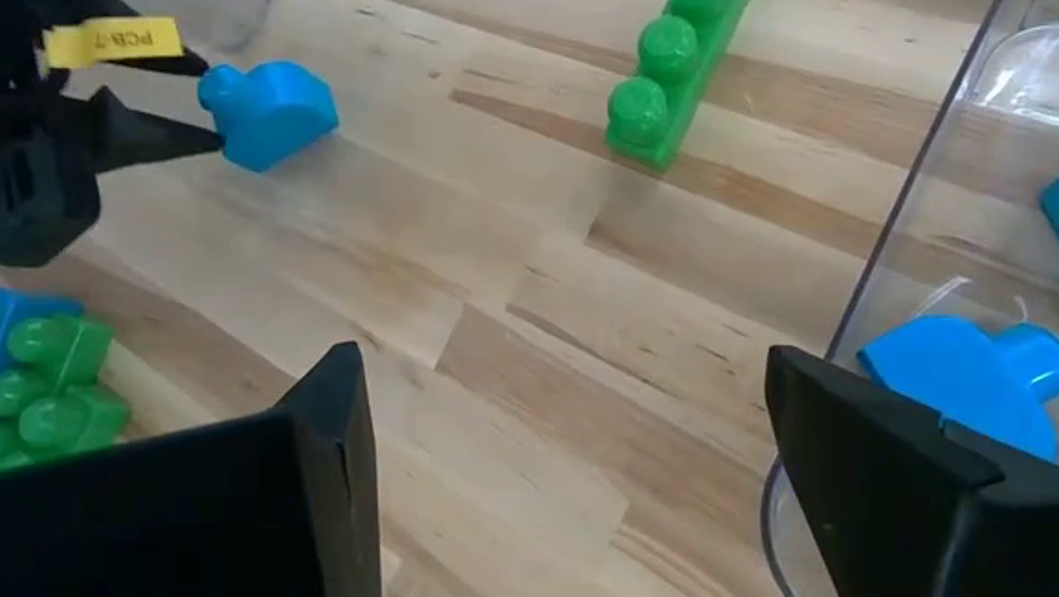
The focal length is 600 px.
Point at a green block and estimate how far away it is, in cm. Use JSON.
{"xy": [57, 346], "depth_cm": 35.0}
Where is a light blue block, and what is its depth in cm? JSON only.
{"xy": [17, 305], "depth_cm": 35.3}
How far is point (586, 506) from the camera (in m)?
0.271
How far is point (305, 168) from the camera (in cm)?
35.8
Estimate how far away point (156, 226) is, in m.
0.387
